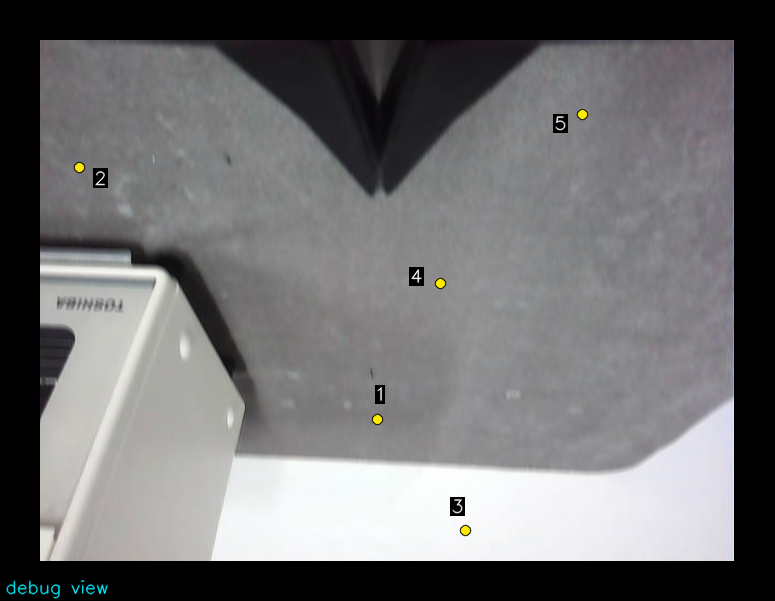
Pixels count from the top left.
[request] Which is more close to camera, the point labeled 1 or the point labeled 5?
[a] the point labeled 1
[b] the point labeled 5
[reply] [b] the point labeled 5
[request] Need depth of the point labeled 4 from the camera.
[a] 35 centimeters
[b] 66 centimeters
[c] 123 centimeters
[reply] [a] 35 centimeters
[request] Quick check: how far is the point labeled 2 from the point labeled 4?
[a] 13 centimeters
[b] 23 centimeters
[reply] [b] 23 centimeters
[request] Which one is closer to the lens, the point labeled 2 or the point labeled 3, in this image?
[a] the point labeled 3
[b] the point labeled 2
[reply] [b] the point labeled 2
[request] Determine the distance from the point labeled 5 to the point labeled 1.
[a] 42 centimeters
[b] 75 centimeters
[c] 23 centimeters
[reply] [a] 42 centimeters
